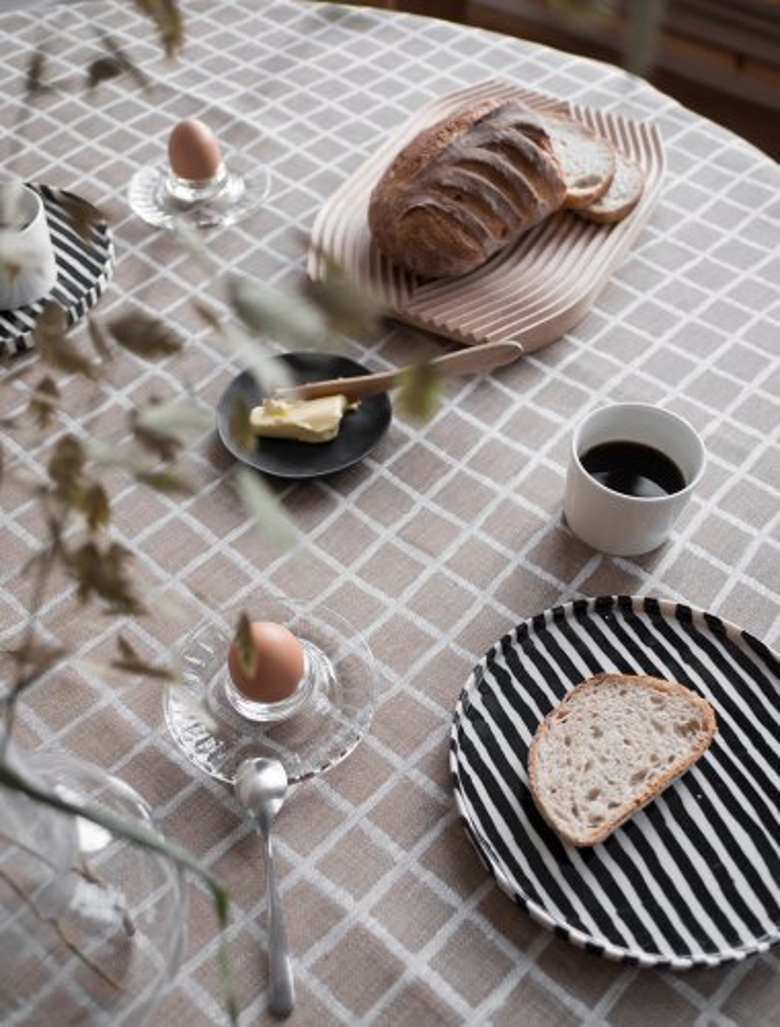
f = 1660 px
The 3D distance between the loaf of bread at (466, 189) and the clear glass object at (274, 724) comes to 47 cm.
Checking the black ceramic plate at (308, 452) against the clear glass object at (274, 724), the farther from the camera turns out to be the black ceramic plate.
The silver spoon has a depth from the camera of 91 cm.
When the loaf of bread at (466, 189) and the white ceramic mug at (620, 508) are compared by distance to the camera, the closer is the white ceramic mug.
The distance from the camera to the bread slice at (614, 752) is 94 cm.
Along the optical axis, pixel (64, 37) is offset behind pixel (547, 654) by 48 cm.
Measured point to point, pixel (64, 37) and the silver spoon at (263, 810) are 84 cm apart.
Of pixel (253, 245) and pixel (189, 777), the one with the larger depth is pixel (253, 245).
